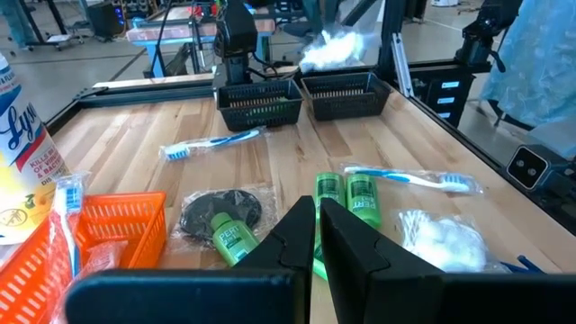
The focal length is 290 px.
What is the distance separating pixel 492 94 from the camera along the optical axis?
2190 mm

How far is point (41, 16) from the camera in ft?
15.31

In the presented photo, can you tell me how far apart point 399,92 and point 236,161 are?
42.7 centimetres

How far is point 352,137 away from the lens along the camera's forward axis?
507mm

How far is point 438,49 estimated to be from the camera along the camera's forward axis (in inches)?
133.17

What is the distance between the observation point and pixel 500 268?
26.7cm

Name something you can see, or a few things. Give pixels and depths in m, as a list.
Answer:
- bag (196,215): 0.346 m

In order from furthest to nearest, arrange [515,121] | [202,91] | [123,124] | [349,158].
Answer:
[515,121] → [202,91] → [123,124] → [349,158]

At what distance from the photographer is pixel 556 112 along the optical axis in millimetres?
1809

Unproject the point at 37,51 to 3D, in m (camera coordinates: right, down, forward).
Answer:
(-3.945, -1.757, 4.505)

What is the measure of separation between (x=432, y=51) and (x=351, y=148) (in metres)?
3.47

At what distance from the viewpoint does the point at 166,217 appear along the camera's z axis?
0.37m

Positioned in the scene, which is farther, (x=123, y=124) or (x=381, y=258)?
(x=123, y=124)

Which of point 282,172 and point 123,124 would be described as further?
point 123,124

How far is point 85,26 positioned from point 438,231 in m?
5.94

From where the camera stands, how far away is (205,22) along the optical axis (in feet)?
4.96

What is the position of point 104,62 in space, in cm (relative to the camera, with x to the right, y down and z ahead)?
(-246.2, -135.3, 383.9)

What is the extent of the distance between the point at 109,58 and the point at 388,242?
15.880 feet
